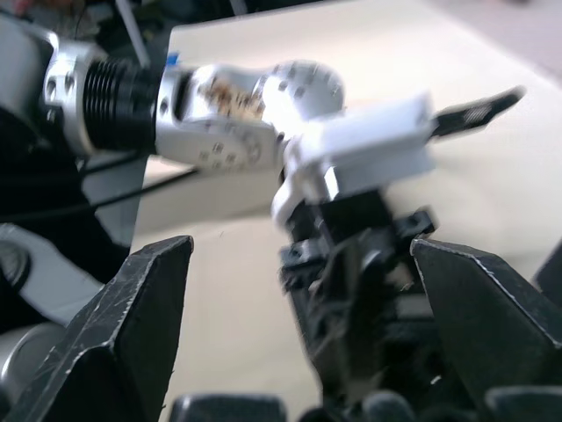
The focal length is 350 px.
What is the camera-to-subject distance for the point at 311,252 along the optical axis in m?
0.150

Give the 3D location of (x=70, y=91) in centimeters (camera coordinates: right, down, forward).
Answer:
(-11.8, -6.6, 19.0)

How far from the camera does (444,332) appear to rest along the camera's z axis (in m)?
0.088

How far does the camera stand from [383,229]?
5.86 inches

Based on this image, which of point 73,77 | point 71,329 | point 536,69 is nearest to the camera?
point 71,329

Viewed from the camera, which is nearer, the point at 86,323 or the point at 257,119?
the point at 86,323

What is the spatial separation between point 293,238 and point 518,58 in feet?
1.160

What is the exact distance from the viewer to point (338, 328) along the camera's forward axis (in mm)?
101

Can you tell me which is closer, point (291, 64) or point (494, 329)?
point (494, 329)

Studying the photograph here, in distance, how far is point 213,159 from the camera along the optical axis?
214 millimetres

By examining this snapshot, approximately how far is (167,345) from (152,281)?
16mm

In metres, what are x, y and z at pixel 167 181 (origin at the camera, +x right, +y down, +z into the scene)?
(-0.090, -0.024, 0.270)

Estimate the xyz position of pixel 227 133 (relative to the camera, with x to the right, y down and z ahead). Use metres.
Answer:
(-0.032, -0.045, 0.200)

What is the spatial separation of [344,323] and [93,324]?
2.56 inches

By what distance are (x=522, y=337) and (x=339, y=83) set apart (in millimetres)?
174

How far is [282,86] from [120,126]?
0.316 ft

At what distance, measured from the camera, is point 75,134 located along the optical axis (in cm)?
20.0

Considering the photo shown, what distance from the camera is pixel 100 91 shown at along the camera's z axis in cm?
19.4

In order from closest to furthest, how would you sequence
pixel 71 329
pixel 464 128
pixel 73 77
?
pixel 71 329 → pixel 464 128 → pixel 73 77

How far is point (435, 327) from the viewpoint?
0.105m

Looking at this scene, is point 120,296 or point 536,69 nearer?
point 120,296

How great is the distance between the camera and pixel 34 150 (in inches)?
8.11

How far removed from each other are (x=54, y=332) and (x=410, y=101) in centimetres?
36.9
